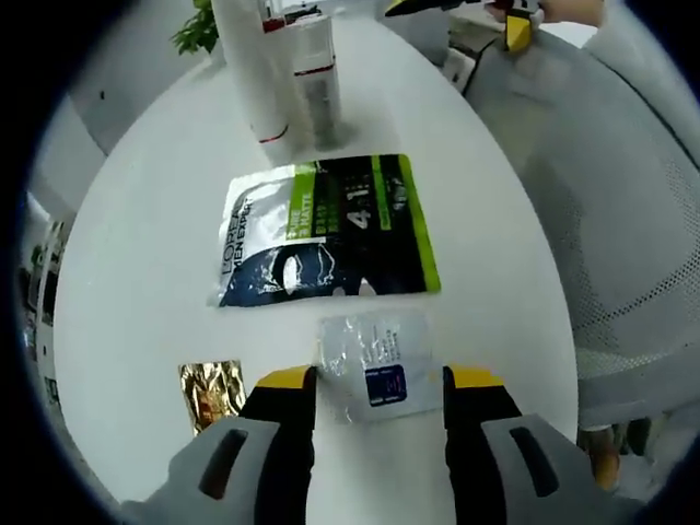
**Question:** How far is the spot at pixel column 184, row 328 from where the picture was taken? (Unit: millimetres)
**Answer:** It's about 130 millimetres away.

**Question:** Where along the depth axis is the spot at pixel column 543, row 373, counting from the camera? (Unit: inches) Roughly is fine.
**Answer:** Roughly 5 inches.

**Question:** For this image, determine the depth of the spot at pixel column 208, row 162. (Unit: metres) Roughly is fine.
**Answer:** Depth: 0.20 metres.

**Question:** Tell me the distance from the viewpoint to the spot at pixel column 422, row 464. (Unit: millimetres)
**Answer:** Approximately 101 millimetres.

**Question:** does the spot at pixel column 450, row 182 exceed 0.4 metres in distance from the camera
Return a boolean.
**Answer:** false

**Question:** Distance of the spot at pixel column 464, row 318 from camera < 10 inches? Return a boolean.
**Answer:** true

